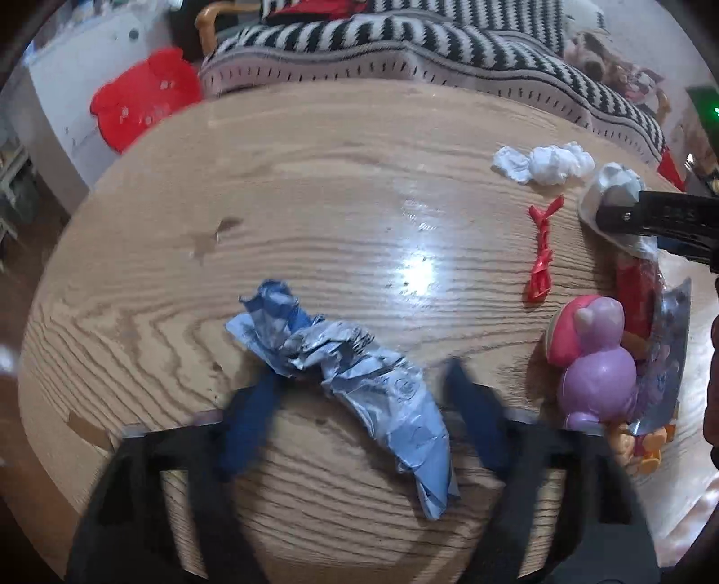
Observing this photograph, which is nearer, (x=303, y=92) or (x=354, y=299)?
(x=354, y=299)

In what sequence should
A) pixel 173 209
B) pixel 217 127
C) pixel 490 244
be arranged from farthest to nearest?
pixel 217 127, pixel 173 209, pixel 490 244

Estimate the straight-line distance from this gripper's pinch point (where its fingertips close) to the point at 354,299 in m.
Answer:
0.032

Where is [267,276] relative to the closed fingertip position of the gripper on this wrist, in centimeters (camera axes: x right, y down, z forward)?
(-5.2, -4.3, 1.7)

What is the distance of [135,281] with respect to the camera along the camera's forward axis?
0.150 metres

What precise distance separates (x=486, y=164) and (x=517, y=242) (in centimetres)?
8.4

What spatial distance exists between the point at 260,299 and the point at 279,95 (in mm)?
314

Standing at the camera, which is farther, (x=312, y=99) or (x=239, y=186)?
(x=312, y=99)

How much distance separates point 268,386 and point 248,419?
0.022 meters

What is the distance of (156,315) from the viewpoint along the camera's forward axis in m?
0.137

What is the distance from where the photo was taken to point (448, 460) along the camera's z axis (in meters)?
0.090

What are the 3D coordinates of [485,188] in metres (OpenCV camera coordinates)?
(0.093, -0.077, 0.181)

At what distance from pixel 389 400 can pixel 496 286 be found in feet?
0.300

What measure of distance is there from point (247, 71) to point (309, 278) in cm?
77.5

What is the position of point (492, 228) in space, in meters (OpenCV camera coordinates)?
(0.085, -0.041, 0.162)

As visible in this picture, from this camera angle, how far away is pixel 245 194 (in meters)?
0.182

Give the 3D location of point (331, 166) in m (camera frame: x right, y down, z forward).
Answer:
(-0.022, -0.095, 0.193)

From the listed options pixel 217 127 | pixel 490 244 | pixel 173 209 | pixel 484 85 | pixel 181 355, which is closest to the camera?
pixel 181 355

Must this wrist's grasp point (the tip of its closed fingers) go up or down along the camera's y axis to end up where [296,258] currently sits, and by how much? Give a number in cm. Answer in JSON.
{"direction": "up", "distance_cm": 5.4}

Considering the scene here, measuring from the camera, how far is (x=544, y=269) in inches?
5.33

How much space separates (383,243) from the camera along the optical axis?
0.514 ft

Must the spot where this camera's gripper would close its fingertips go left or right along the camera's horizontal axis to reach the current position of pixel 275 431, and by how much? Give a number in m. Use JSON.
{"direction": "left", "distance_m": 0.038}

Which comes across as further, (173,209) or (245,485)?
(173,209)

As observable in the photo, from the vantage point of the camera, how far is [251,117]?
0.248 metres

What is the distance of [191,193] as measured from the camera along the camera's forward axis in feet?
0.619

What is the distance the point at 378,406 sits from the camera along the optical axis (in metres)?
0.095

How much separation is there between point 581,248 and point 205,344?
0.256 metres
